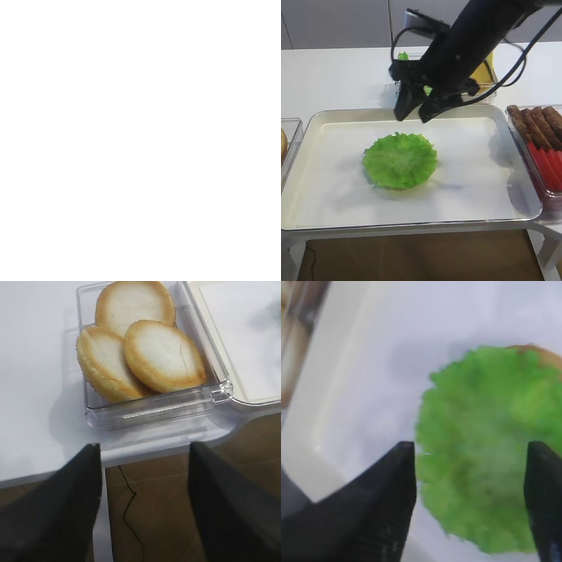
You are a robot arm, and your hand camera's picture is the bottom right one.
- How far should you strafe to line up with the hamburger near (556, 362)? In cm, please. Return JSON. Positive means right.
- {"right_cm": 4.4}
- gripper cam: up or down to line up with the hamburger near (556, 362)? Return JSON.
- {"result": "up"}
